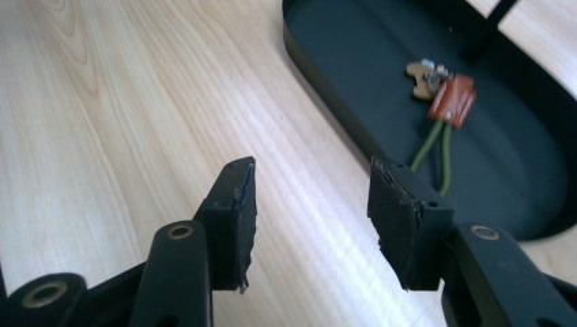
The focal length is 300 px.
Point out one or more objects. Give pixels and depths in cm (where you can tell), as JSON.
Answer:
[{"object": "olive cord", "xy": [447, 156]}, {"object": "brown leather tag", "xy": [453, 100], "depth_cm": 23.2}]

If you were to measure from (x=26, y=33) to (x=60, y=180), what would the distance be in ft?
0.54

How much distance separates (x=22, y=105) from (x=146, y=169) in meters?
0.13

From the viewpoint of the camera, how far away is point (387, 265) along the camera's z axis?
205 mm

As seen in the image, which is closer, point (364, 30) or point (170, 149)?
point (170, 149)

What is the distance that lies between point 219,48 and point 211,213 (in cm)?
24.0

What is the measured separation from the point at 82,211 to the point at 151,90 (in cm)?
11.2

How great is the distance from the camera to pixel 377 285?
201mm

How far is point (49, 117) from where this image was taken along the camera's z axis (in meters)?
0.25

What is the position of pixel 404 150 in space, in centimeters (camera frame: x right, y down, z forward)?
(9.4, -1.0, 23.7)

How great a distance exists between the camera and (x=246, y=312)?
195 millimetres

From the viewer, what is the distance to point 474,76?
0.26 meters

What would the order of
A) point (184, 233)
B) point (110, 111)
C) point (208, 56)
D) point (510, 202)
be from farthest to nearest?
1. point (208, 56)
2. point (110, 111)
3. point (510, 202)
4. point (184, 233)

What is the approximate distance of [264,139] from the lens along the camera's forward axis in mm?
240

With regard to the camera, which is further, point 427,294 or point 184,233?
point 427,294

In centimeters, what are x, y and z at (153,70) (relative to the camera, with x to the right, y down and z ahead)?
(-12.2, -8.4, 26.6)

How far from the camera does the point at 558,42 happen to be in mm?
279

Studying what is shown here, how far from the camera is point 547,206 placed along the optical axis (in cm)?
21.9
